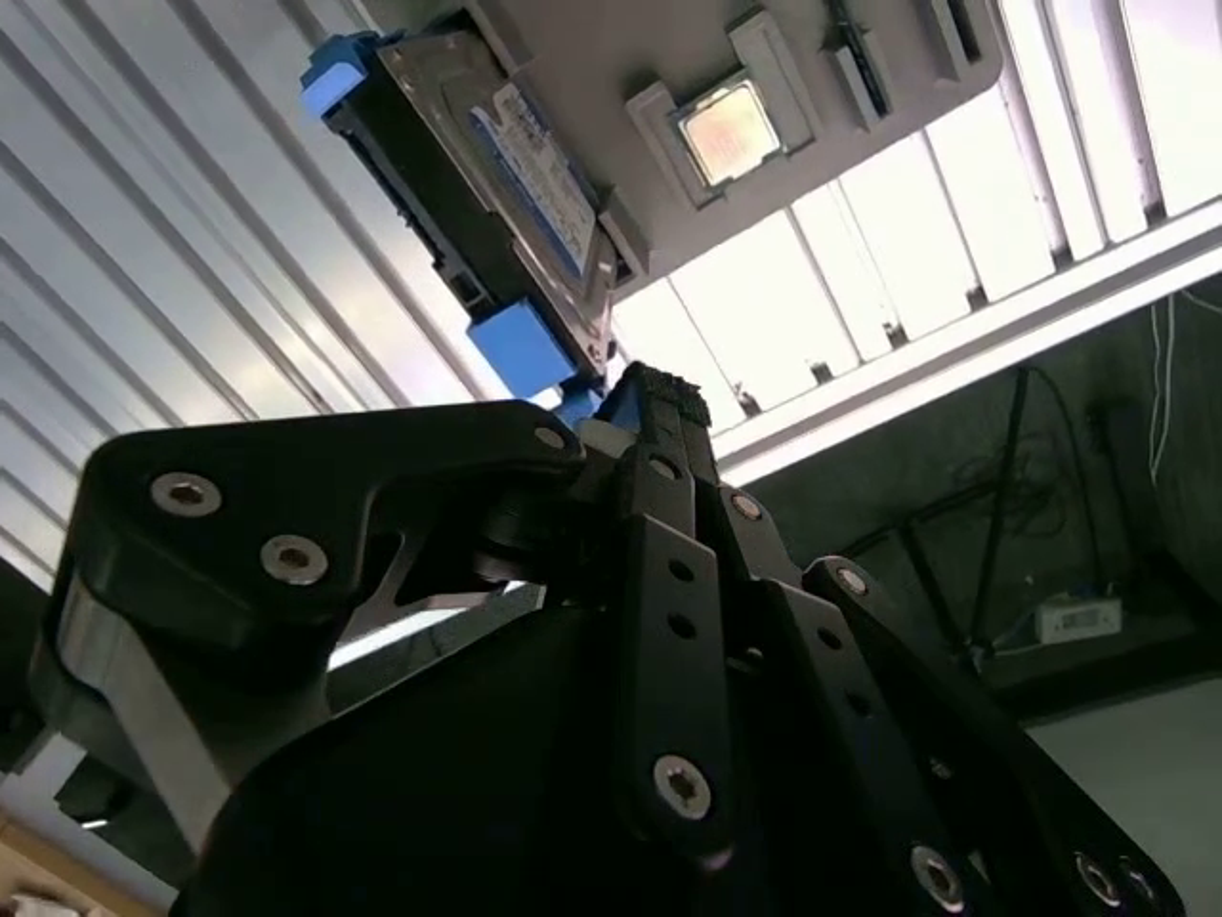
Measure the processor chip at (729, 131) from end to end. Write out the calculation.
Physical span ≈ 3.4 cm
Edges: (689, 152), (766, 113)
Apparent span = √((766 − 689)² + (152 − 113)²) = 86 px
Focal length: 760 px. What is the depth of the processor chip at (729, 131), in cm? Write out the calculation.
Distance from the camera = focal length × physical span / apparent span = 760 × 3.4 / 86 = 30.0 cm
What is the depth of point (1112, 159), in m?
0.33
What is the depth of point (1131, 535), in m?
1.43
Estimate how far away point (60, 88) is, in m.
0.33
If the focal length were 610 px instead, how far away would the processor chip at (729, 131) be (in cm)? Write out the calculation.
Distance from the camera = focal length × physical span / apparent span = 610 × 3.4 / 86 = 24.1 cm
